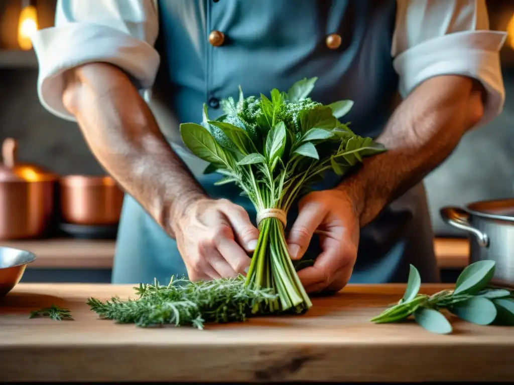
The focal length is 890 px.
farther from camera: pixel (416,136) or the natural string tie? Answer: Probably pixel (416,136).
How much depth separates the bundle of fresh herbs @ (277,170) from the copper pot @ (90,200)? Answer: It's 90 centimeters deeper.
depth of pixel (71,63) Answer: Somewhere near 131 centimeters.
camera to pixel (444,47) distance pls Answer: Around 134 centimeters.
